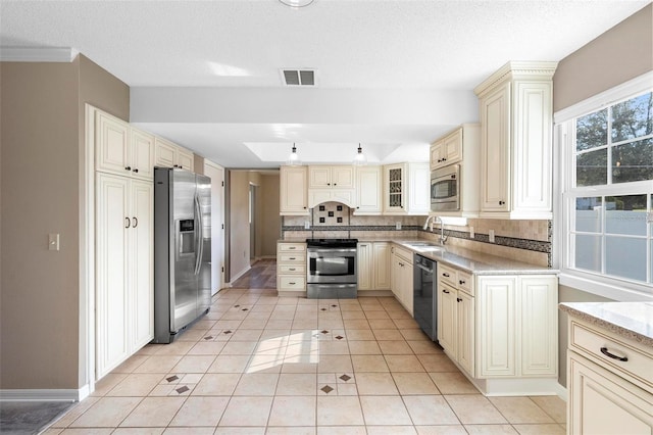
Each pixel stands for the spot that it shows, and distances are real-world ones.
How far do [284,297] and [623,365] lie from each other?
4.10m

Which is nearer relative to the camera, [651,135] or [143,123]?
[651,135]

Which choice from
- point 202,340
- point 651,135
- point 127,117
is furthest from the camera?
point 202,340

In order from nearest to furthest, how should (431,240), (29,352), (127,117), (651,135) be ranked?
(651,135) → (29,352) → (127,117) → (431,240)

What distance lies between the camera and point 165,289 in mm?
3039

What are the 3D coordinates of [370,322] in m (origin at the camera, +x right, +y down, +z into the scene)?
(0.54, 1.27, 3.65)

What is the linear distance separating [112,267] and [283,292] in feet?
8.82

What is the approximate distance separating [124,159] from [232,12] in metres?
1.63

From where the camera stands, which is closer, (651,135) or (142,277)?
(651,135)

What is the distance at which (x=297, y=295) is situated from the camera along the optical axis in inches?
188

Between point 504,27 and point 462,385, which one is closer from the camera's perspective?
point 504,27

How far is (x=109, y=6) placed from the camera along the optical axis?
5.25 ft

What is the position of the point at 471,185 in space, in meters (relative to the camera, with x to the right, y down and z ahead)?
(1.29, -0.29, 2.66)

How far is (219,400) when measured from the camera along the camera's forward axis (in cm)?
212

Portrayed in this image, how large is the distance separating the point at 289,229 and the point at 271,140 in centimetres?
235

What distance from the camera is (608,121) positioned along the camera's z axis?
1922 mm

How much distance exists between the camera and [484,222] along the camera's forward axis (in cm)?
324

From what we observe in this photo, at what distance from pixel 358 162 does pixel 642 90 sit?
7.86 ft

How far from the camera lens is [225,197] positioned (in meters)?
5.24

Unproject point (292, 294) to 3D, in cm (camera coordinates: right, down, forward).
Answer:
(-55, 123, 478)

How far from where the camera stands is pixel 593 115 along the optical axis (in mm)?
2039

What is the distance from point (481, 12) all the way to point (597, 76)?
36.5 inches

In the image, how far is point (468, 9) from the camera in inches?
63.5
